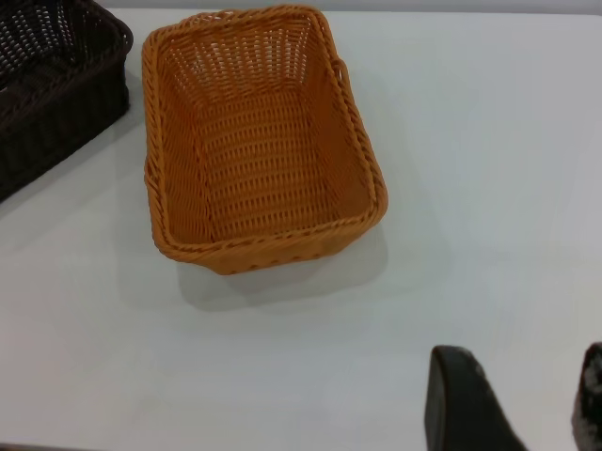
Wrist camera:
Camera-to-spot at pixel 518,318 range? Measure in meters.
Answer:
0.503 metres
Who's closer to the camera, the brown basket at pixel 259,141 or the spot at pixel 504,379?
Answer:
the spot at pixel 504,379
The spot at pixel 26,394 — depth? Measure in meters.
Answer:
0.494 metres
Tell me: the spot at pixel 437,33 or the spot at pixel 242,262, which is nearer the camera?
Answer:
the spot at pixel 242,262
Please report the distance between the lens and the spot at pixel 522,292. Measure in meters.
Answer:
0.516 metres
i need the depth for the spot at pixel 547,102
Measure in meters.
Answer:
0.636 metres
